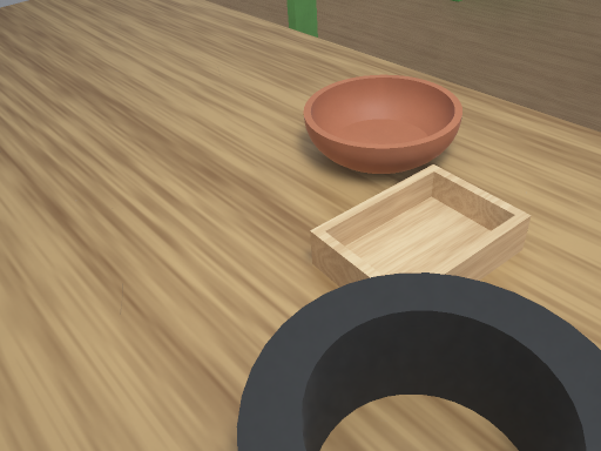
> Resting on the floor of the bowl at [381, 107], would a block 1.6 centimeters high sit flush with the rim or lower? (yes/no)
yes
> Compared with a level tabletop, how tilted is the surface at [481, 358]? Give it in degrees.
90°
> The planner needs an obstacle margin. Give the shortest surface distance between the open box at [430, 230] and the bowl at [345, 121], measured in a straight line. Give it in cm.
1.0 centimeters
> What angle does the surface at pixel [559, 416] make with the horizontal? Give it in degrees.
90°
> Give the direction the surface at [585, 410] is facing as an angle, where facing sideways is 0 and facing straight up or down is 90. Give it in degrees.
89°
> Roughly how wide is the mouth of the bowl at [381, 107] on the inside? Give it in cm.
8.7 centimeters
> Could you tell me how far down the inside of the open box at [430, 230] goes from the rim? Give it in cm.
1.7 centimeters
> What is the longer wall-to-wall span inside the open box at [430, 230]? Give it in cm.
7.5 centimeters
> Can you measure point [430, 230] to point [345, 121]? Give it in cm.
12.1 centimeters
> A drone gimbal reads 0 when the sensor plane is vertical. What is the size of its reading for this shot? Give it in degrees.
39°
